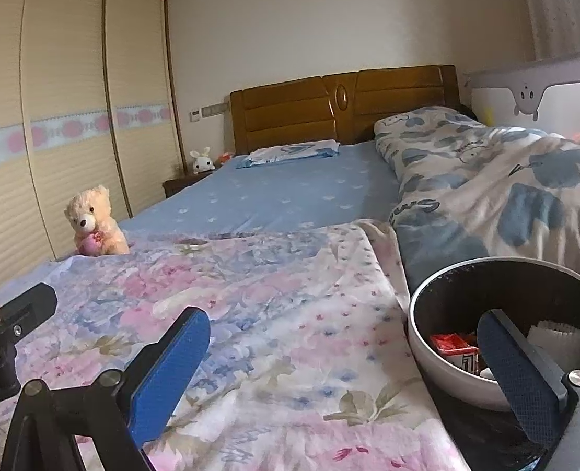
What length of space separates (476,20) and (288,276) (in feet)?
8.467

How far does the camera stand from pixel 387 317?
294 mm

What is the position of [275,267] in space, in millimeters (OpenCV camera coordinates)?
(-22, 45, 459)

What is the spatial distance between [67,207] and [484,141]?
1.373 meters

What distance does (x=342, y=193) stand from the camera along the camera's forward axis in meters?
1.089

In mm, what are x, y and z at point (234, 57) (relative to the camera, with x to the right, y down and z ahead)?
(-506, -1453, 2351)

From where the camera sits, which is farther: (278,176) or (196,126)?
(196,126)

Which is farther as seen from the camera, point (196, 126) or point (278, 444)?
point (196, 126)

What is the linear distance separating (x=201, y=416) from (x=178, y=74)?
293.2cm

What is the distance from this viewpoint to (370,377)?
22.8cm

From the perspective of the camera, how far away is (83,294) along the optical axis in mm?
484

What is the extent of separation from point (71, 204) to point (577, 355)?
0.969 meters

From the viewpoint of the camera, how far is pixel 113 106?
1891 mm

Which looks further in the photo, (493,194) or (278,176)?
(278,176)

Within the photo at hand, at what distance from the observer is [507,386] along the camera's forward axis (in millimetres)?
74

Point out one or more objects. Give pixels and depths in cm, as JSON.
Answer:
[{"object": "bin", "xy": [517, 294], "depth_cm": 29.5}]

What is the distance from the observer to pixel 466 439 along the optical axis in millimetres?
162

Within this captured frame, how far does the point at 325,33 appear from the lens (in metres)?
2.121
